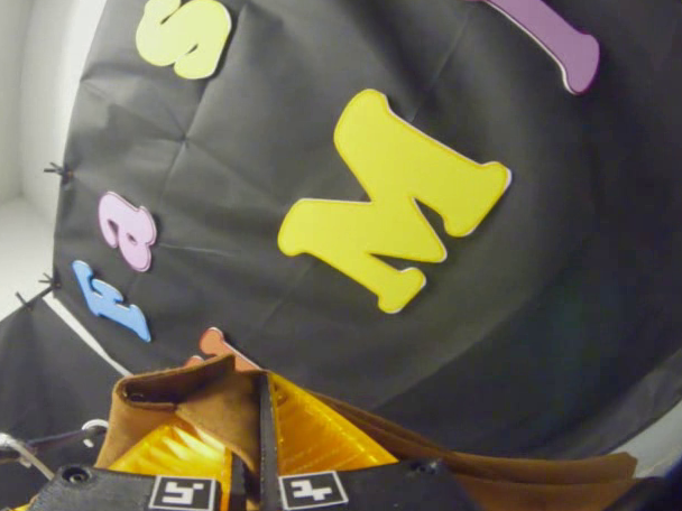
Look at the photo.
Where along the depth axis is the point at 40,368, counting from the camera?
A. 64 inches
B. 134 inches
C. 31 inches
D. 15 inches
C. 31 inches
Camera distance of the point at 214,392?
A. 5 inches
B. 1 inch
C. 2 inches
A. 5 inches
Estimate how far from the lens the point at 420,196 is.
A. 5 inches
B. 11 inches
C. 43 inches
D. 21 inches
D. 21 inches
